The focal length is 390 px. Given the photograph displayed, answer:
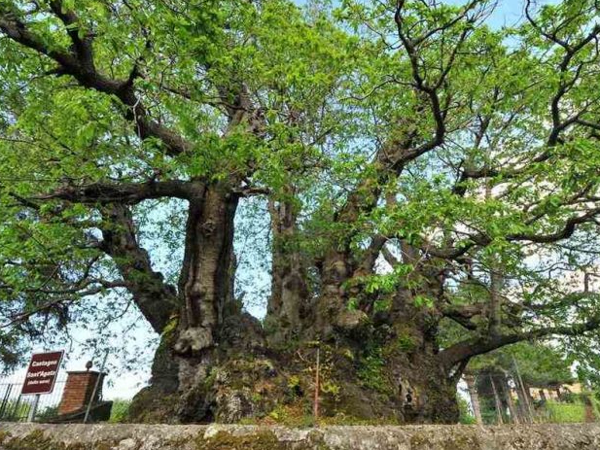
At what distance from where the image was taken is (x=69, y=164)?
584 centimetres

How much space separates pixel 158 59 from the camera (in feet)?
17.6

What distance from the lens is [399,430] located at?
2597 millimetres

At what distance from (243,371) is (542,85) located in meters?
6.78

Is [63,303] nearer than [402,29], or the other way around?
[402,29]

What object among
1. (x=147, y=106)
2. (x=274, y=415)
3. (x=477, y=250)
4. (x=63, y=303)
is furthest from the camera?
(x=63, y=303)

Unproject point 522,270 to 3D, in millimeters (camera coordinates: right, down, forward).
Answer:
(4739, 966, 8284)

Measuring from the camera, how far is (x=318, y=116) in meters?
8.10

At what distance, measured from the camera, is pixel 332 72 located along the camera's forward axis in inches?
274

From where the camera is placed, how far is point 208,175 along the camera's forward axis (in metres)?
6.78

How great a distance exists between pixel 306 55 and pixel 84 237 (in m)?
5.81

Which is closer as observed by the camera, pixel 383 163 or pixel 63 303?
pixel 383 163

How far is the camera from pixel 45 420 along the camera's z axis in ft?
32.2

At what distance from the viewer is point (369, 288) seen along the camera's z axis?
17.9ft

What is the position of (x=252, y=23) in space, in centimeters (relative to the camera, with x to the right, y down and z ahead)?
(-83, -353, 679)

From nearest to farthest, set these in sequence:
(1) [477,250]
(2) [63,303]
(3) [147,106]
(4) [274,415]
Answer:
(4) [274,415]
(3) [147,106]
(1) [477,250]
(2) [63,303]

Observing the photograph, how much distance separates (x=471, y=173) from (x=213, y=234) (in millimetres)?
5271

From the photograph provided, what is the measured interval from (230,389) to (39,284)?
481cm

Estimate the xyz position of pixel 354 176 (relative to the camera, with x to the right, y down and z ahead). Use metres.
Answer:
(0.90, -0.80, 6.39)

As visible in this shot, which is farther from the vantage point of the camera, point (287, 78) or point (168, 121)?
point (168, 121)

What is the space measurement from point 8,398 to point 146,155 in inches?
396

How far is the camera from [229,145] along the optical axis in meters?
5.75

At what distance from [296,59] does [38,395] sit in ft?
22.3
